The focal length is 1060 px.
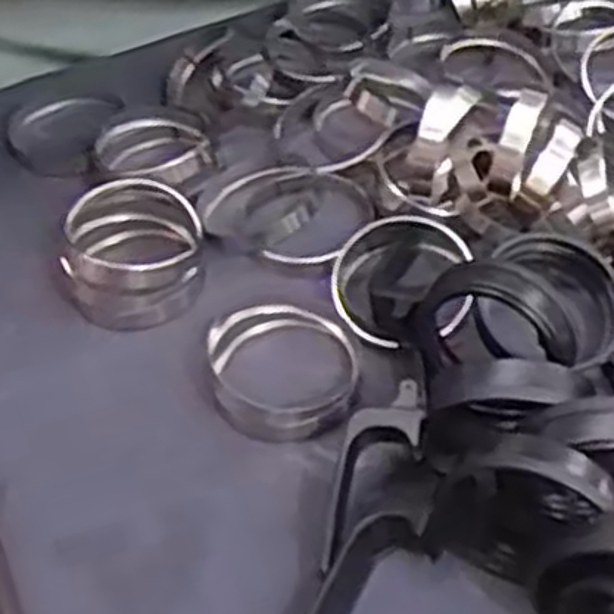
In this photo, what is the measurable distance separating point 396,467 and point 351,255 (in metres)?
0.135

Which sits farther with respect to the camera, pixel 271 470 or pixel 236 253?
pixel 236 253

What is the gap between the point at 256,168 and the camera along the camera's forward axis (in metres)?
0.627

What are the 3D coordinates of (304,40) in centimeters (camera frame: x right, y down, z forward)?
(-0.2, -18.2, 71.2)

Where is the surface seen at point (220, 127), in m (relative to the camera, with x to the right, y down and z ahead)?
(-0.054, -0.113, 0.663)

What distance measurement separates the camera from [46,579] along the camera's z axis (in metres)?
0.470

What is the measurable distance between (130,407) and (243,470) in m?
0.069

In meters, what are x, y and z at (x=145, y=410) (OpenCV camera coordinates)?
(-0.077, 0.048, 0.521)

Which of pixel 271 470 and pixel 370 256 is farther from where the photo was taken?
pixel 370 256

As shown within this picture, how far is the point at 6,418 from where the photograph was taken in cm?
53.6

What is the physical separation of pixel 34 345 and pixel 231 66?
24.1 centimetres

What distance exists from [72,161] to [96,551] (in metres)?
0.268

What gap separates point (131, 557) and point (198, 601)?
38mm

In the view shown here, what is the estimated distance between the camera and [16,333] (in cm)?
56.5

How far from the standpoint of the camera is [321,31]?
71.8 cm

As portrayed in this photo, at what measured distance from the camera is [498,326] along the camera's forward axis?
1.745ft

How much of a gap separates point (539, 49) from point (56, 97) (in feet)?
1.059

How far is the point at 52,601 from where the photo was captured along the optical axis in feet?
1.514

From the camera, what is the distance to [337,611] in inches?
17.17

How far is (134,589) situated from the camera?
0.459m
